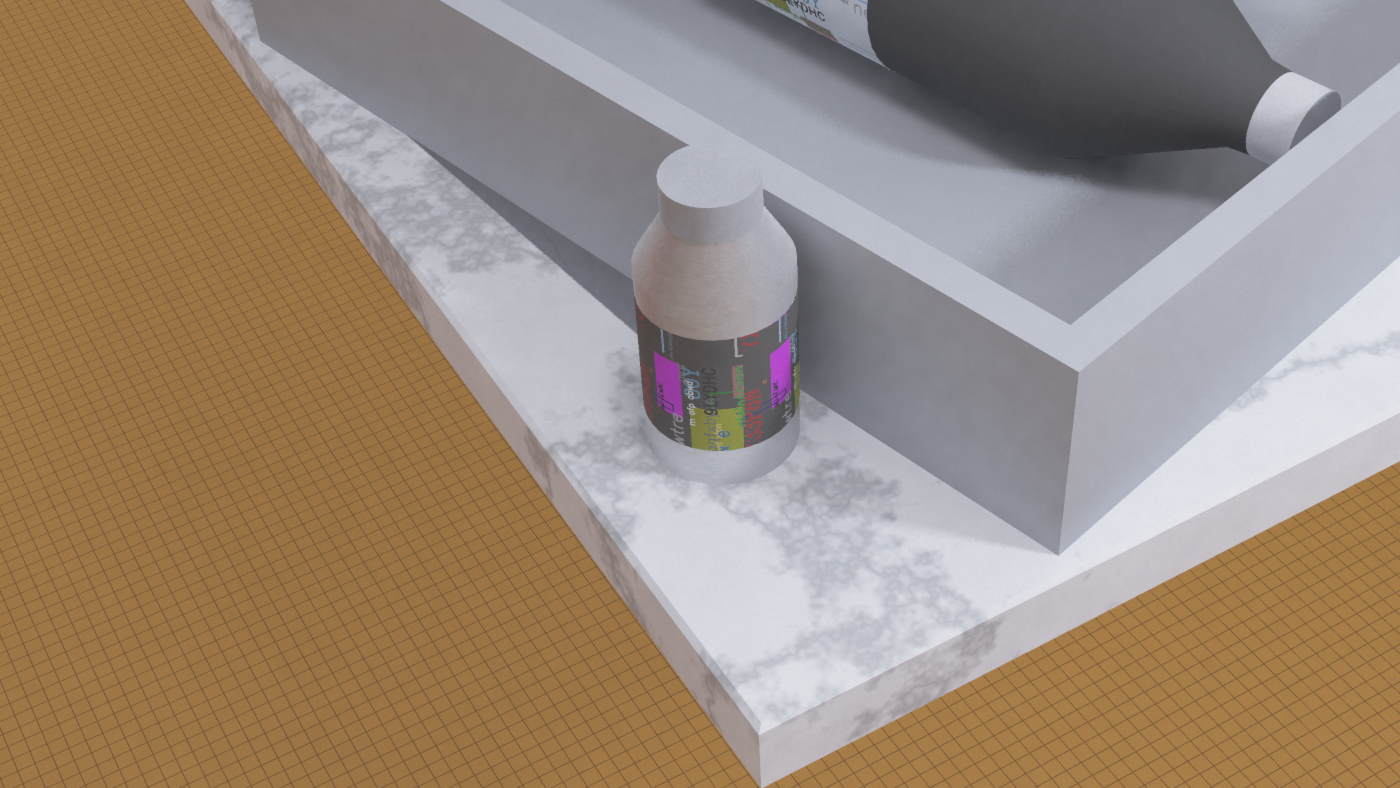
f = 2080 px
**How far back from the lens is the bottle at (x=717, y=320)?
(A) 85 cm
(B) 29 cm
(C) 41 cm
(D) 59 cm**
D

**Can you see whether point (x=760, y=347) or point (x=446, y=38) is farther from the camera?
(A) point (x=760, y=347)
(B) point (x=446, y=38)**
B

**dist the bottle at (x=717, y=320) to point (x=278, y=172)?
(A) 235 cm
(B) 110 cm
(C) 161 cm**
C

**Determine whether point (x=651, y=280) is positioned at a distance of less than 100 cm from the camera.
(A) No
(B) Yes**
B

